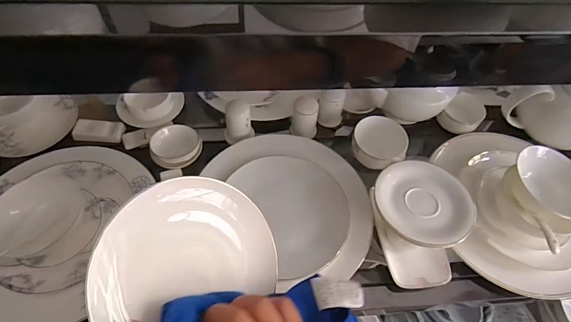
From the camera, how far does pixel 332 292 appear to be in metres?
0.330

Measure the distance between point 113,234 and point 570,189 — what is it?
0.591 m

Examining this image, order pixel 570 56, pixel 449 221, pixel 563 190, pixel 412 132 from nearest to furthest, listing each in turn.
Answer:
pixel 449 221 → pixel 563 190 → pixel 412 132 → pixel 570 56

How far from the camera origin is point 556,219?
0.474 metres

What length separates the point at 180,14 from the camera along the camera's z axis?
0.317m

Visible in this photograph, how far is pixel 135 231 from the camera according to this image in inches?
11.82

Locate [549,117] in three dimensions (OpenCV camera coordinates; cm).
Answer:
(44.2, -7.3, 58.3)

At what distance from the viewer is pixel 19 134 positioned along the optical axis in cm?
57.2

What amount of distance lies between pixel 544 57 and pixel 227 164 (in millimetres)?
1790

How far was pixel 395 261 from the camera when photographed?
1.575 ft

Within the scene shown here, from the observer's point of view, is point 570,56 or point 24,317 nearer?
point 24,317

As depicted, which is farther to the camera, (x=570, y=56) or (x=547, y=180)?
(x=570, y=56)

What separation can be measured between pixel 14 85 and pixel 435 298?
62.6cm

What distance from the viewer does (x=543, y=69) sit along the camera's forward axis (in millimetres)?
1679

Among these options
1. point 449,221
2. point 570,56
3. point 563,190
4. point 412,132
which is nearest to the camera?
point 449,221

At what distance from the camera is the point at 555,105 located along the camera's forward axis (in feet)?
1.868

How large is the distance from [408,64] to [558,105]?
1.388 metres

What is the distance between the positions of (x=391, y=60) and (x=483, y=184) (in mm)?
255

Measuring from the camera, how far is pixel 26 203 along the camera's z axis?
44.4 cm

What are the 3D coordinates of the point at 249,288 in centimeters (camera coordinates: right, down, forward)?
(-3.7, 13.1, 36.0)

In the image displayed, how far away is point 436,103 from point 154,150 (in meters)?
0.470

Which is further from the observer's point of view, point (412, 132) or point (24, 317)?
point (412, 132)

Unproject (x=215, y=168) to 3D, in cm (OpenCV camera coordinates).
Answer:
(-10.6, 1.1, 53.5)
